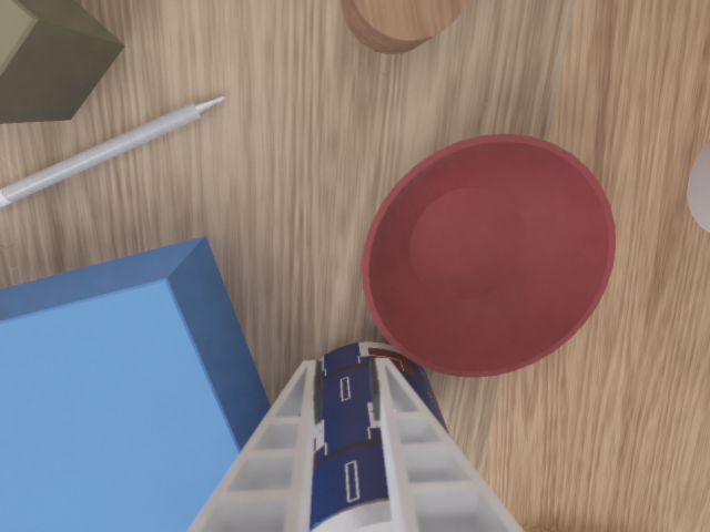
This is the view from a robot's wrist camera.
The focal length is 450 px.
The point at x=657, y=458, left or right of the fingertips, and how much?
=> right by 19.9 centimeters
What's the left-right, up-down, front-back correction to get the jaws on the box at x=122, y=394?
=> left by 8.7 centimeters; down by 3.9 centimeters; forward by 4.8 centimeters
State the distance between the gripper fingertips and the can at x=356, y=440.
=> 6.0 centimeters
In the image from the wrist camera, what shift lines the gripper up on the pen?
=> left by 10.1 centimeters; up by 5.0 centimeters
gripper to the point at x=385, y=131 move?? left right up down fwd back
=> right by 2.0 centimeters; up by 5.7 centimeters; forward by 11.0 centimeters
